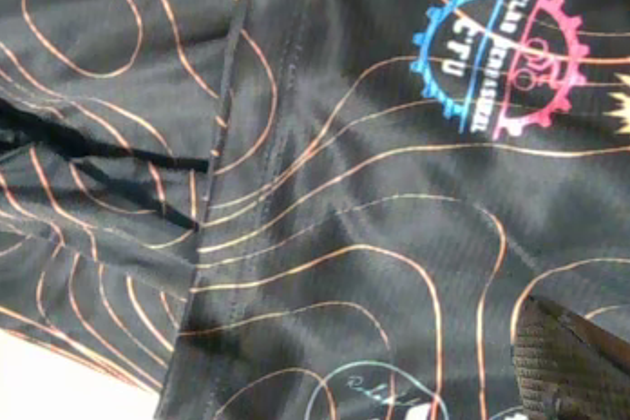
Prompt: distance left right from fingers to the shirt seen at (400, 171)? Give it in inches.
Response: Right: 1.7 inches

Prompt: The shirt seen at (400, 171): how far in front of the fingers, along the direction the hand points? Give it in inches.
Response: 2.9 inches

